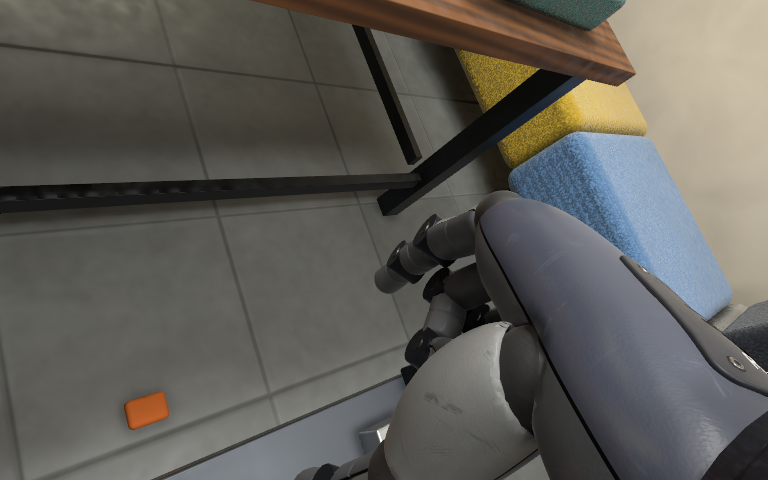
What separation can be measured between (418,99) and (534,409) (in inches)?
83.08

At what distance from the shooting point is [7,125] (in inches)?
42.42

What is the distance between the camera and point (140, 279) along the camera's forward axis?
1.115m

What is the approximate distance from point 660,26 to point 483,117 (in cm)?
160.3

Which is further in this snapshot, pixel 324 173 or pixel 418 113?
pixel 418 113

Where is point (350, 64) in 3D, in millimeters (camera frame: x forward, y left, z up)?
(1903, 136, 712)

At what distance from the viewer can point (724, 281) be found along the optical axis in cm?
188.4

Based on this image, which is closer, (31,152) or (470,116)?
(31,152)

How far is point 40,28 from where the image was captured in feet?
3.976

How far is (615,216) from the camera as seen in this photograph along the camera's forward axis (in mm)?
1577

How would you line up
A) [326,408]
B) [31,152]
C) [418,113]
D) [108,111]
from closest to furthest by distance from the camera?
[326,408], [31,152], [108,111], [418,113]

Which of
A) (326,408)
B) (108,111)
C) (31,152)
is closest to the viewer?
(326,408)

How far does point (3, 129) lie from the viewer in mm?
1069

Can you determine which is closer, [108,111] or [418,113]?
[108,111]

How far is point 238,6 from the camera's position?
1661 millimetres

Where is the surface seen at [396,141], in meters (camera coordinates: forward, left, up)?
(1.882, -0.050, 0.395)

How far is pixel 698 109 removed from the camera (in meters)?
2.205

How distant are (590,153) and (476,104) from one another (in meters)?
0.875

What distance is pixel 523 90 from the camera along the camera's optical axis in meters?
1.207

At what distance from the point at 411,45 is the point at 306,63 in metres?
0.691

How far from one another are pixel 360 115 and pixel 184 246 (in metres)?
0.892

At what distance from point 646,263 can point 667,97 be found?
47.36 inches

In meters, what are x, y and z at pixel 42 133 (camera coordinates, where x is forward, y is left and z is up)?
(1.115, 0.811, 0.253)
